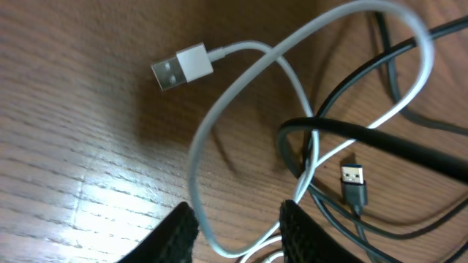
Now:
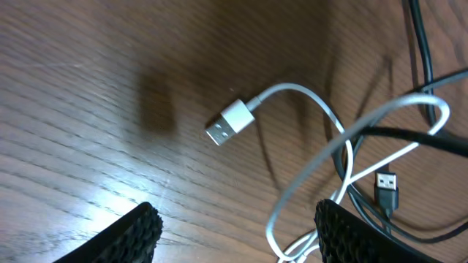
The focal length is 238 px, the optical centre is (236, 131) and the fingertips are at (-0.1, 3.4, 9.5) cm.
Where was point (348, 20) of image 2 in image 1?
out of view
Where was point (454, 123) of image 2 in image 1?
[423, 102]
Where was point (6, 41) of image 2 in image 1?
out of view
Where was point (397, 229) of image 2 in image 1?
[370, 227]
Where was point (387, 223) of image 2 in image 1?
[358, 223]
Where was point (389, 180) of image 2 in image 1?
[355, 173]
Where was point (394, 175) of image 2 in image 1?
[360, 168]
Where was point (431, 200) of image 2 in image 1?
[408, 192]
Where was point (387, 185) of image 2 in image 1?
[354, 179]
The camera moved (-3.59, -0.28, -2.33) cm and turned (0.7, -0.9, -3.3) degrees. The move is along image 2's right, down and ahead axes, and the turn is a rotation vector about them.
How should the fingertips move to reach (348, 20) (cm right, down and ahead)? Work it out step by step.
Match in image 1: out of view, so can't triangulate
Estimated depth: about 14.0 cm
Right of the camera: about 6.7 cm
Down from the camera: about -6.7 cm
Offset = (right, down, depth) - fingertips = (6.7, -6.7, 14.0) - (-0.1, 3.4, 9.5) = (6.8, -10.1, 4.5) cm
Between the fingers? no
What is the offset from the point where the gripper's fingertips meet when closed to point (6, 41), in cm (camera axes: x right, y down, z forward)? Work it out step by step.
Match in image 1: out of view, so can't triangulate
Estimated depth: about 9.9 cm
Right of the camera = (x - centre x) * depth / focal length = (6 - 236) * 9.9 / 238 = -9.6 cm
Down from the camera = (y - centre y) * depth / focal length = (41 - 131) * 9.9 / 238 = -3.7 cm
Offset = (right, down, depth) - fingertips = (-9.6, -3.7, 9.9) - (-0.1, 3.4, 9.5) = (-9.5, -7.1, 0.4) cm
Between the fingers? no
